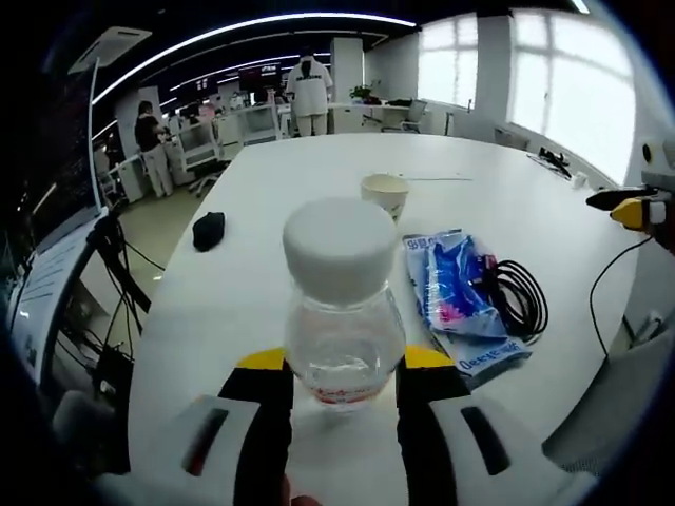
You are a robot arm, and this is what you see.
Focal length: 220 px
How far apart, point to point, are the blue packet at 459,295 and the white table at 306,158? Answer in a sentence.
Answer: I get 23.9 inches.
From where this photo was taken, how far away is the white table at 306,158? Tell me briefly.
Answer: Somewhere near 25.7 inches.
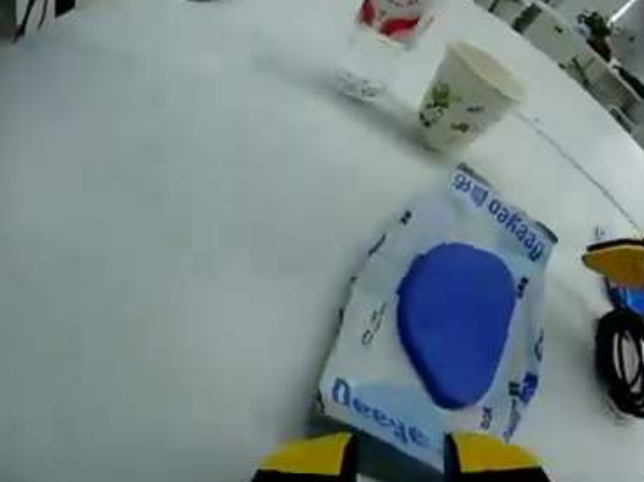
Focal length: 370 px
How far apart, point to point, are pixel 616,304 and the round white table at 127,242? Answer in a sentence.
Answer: I get 16.2 inches.
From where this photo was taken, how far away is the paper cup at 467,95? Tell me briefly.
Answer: Somewhere near 9.4 inches.
